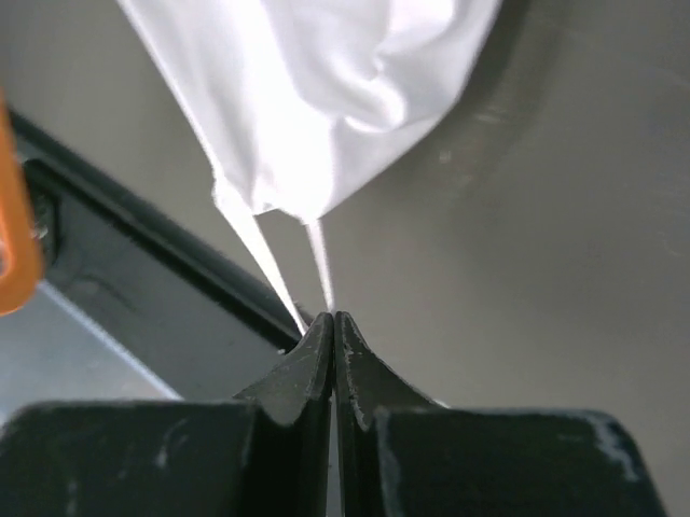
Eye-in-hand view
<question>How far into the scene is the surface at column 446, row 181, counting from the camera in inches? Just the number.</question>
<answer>7.6</answer>
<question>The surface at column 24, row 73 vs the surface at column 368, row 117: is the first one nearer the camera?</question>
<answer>No.</answer>
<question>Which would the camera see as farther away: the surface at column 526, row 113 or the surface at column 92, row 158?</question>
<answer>surface at column 92, row 158</answer>
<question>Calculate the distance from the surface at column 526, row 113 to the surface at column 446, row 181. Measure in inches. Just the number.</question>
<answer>1.7</answer>
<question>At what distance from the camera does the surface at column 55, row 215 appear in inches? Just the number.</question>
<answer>13.8</answer>
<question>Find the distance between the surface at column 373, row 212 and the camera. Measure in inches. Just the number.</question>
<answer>8.5</answer>
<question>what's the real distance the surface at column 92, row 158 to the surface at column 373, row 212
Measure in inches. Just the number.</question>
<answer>9.0</answer>
